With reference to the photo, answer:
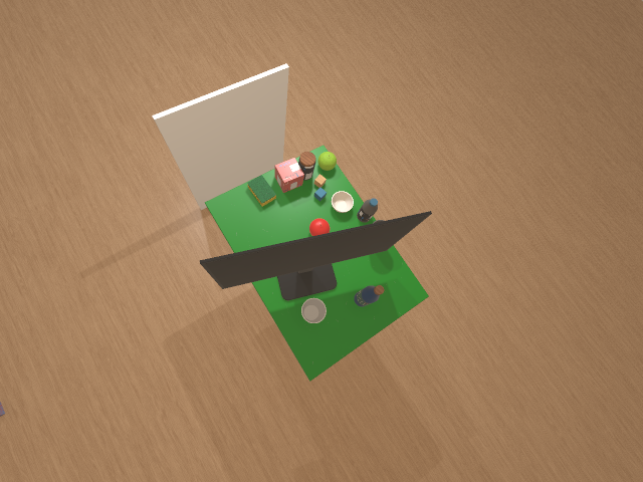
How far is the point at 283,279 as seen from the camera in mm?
1269

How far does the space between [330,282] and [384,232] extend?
40.7 centimetres

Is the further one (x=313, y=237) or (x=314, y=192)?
(x=314, y=192)

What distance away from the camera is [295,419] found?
1.824 m

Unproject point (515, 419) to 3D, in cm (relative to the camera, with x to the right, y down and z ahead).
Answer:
(117.0, 107.3, 199.5)

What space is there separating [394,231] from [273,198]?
573mm

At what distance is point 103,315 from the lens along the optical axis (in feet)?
6.036

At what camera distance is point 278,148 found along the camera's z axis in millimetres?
1972

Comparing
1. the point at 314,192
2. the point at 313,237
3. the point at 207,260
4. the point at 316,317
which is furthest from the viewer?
the point at 314,192

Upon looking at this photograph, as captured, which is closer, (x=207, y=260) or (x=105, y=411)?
(x=207, y=260)

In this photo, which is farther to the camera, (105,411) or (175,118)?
(105,411)

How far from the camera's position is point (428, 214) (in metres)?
0.900

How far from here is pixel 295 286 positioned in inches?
49.92

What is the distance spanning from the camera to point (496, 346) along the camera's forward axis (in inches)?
83.12

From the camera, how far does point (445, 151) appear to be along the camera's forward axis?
2.510m

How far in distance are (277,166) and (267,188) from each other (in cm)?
9.9

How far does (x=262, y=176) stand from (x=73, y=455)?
1.672 meters

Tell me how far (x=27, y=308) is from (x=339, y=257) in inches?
71.11

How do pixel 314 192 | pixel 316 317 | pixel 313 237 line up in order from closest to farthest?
pixel 313 237
pixel 316 317
pixel 314 192

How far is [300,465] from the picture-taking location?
1.762m

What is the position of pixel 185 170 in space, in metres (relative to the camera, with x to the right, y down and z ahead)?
(-0.674, -0.351, 1.641)

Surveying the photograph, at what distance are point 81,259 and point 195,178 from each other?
2.801ft

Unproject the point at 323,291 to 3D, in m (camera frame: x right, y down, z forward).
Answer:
(0.006, 0.196, 1.279)
